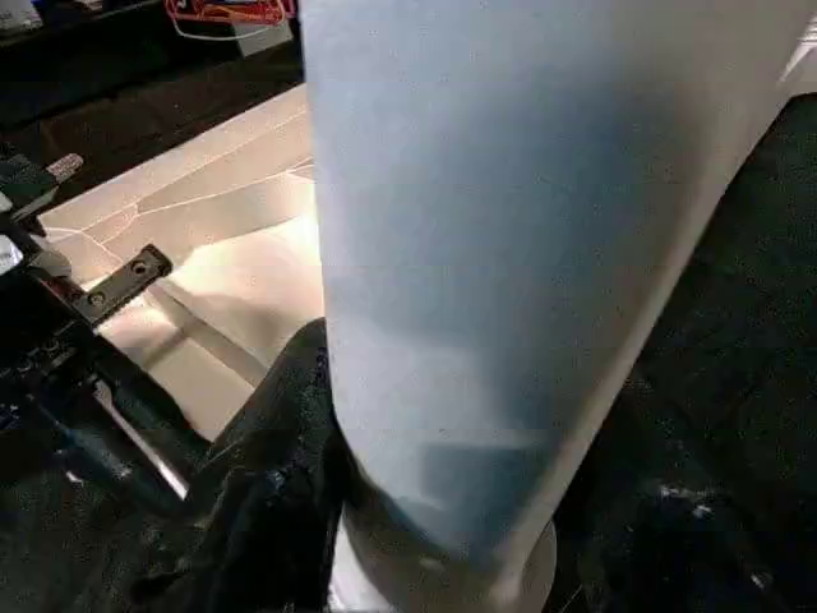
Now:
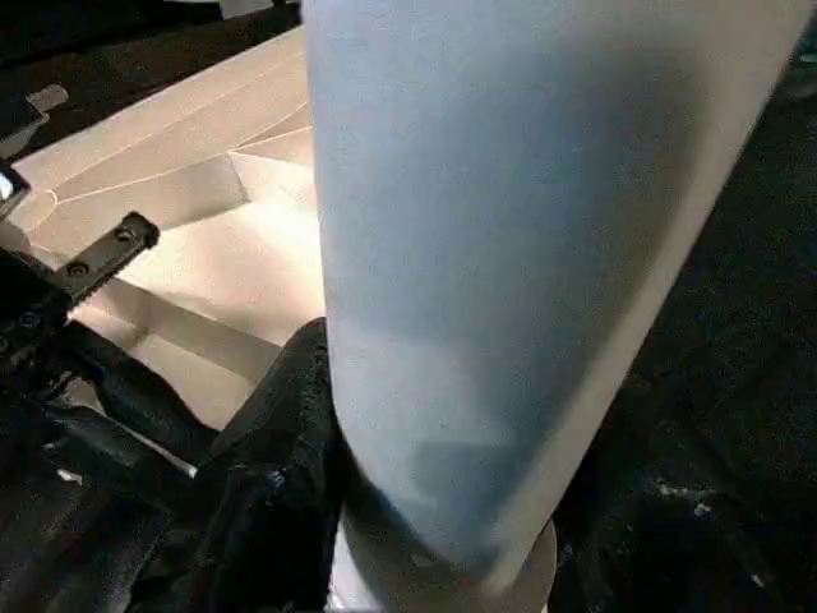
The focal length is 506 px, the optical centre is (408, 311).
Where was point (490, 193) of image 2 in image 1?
moved
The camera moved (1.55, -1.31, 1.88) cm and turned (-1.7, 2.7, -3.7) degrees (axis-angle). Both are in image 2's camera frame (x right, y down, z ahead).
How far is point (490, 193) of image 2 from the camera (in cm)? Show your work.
Match in image 1: it moved, so can't triangulate
Depth by eye ≈ 4.3 cm
